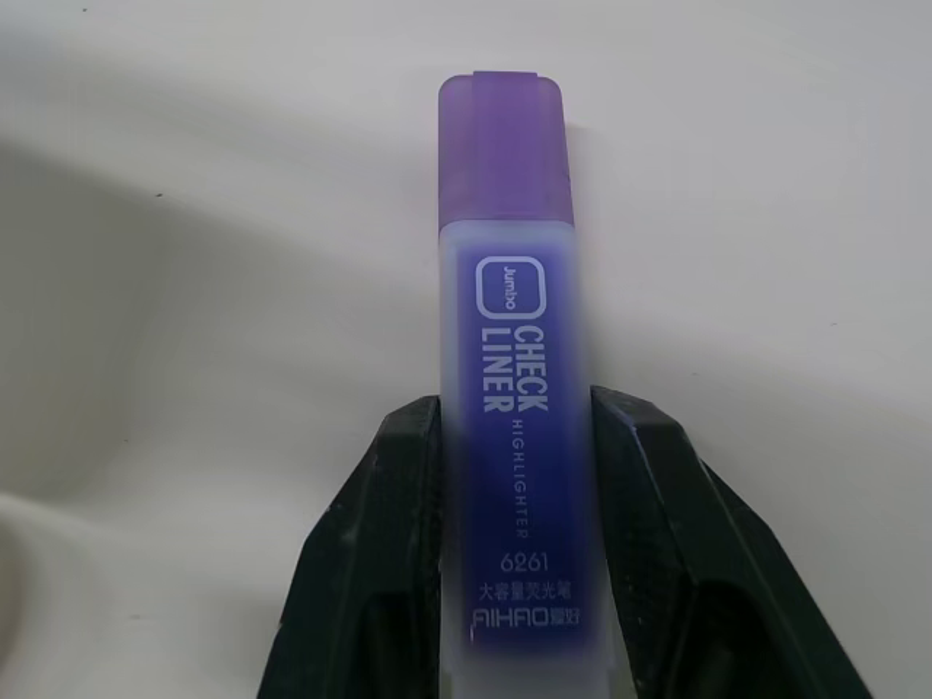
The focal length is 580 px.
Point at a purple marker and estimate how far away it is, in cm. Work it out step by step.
Location: (511, 437)
Opposite edges: (442, 385), (589, 385)
Size in the image = 589 − 442 = 147 px
True size ≈ 2.3 cm
Distance from the camera = focal length × true size / size in the image = 580 × 2.3 / 147 = 9.1 cm
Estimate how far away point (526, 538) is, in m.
0.083
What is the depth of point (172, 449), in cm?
10.8
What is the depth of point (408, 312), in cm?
11.9
